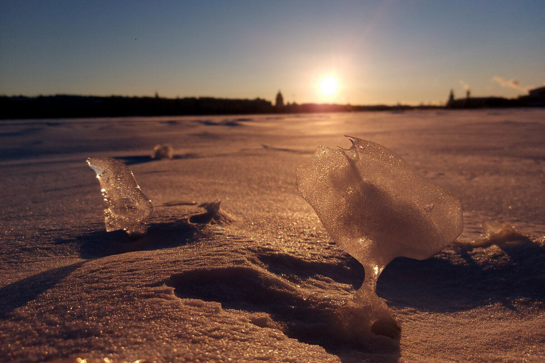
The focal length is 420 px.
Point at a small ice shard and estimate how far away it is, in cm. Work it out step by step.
Pixel: (376, 218)
Opposite edges: (349, 136), (398, 334)
Size in the image = sqrt((398 - 349)**2 + (334 - 136)**2) = 204 px
True size ~ 14.0 cm
Depth = focal length * true size / size in the image = 420 * 14.0 / 204 = 28.8 cm
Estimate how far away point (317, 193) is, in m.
0.293
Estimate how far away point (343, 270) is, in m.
0.373
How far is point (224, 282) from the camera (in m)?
0.317
